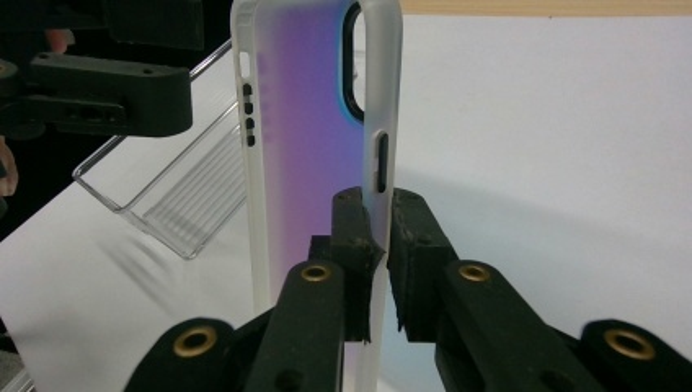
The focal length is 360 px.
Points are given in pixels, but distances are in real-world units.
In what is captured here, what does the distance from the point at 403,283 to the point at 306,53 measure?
0.242 ft

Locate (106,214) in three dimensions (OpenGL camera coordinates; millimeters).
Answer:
(-243, -20, -359)

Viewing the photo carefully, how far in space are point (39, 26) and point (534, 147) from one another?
0.279 metres

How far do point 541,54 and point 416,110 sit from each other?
118 millimetres

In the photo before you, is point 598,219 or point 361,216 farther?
point 598,219

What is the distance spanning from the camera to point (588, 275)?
0.189m

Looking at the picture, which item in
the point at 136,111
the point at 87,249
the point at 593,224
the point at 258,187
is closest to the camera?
the point at 136,111

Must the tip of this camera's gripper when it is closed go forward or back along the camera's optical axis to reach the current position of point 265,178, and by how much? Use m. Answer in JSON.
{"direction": "forward", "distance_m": 0.018}

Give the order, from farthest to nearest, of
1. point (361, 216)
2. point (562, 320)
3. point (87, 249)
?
1. point (87, 249)
2. point (562, 320)
3. point (361, 216)

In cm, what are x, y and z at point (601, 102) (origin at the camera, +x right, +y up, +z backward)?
(18.6, 6.8, -25.6)

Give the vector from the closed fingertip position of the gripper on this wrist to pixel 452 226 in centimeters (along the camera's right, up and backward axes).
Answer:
(6.2, -1.4, -12.0)

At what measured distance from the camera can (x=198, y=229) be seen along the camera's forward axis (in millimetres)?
303

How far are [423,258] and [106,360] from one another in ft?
0.906

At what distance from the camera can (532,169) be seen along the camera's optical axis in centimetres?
24.0

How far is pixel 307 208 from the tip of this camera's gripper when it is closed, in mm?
34

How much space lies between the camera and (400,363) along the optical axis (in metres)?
0.191

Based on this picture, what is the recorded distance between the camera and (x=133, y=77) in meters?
0.105

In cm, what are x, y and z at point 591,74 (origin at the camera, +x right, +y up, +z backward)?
(19.3, 9.5, -27.5)

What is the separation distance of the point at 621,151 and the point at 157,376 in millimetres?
277

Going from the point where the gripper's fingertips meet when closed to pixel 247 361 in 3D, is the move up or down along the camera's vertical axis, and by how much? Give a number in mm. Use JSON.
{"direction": "down", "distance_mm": 23}

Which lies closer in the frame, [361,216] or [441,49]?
[361,216]

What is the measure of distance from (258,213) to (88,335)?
23.1 centimetres

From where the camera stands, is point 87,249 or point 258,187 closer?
point 258,187

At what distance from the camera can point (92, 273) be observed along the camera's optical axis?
31.1 cm

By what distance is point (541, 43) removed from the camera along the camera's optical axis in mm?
316

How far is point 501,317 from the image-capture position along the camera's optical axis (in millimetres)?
57

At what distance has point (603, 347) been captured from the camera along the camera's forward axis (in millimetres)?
54
